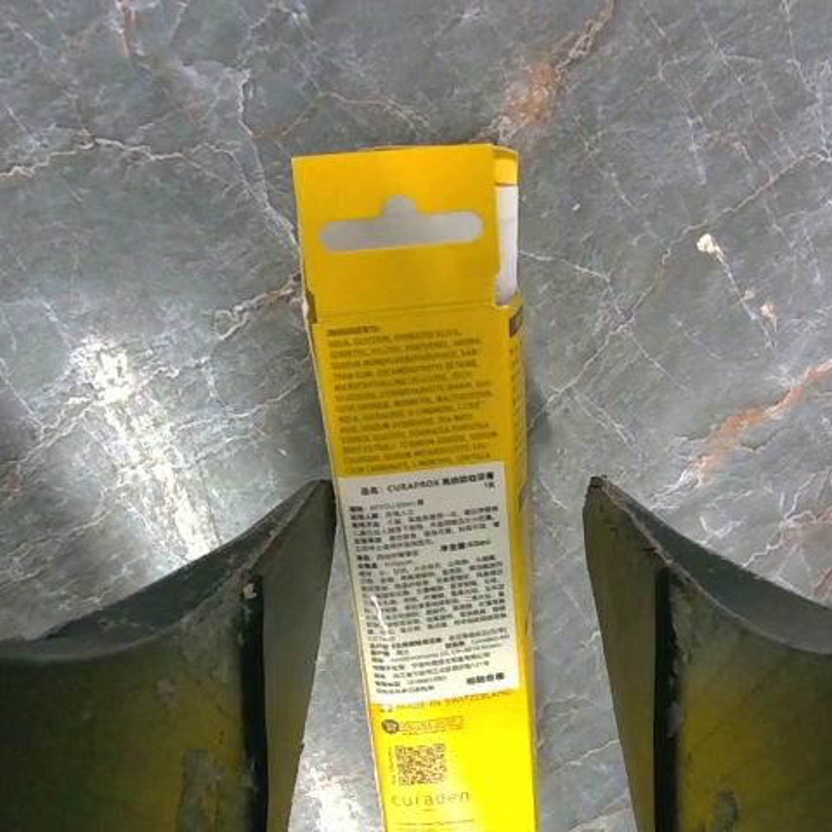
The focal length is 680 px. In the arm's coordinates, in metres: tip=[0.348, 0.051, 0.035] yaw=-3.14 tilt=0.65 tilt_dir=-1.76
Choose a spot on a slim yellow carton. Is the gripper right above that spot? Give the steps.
Slim yellow carton: pixel (408, 233)
Spot straight below the gripper: (458, 499)
Offset right in the image ≈ -0.010 m
Offset up in the image ≈ 0.056 m
Image right, in the arm's axes = (cos(yaw), sin(yaw)) = (cos(-3.14), sin(-3.14)) = (-1.000, -0.002)
Image up, in the arm's axes = (-sin(yaw), cos(yaw)) = (0.002, -1.000)
Move = offset right × image right + offset up × image up = -0.010 × (-1.000, -0.002) + 0.056 × (0.002, -1.000) = (0.010, -0.056) m
New position = tip + move = (0.348, 0.051) + (0.010, -0.056) = (0.358, -0.005) m
Distance to move = √(0.010² + (-0.056)²) = 0.057 m
Lined up (within 0.02 m)? 0.057 ≥ 0.02, so no
